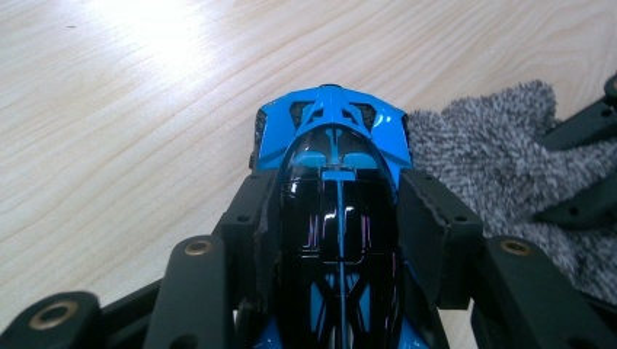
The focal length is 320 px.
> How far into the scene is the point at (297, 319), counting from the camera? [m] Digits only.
0.082
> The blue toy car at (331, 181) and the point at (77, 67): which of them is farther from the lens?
point at (77, 67)
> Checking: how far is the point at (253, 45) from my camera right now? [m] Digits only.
0.189
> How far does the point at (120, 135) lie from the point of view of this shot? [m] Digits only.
0.153
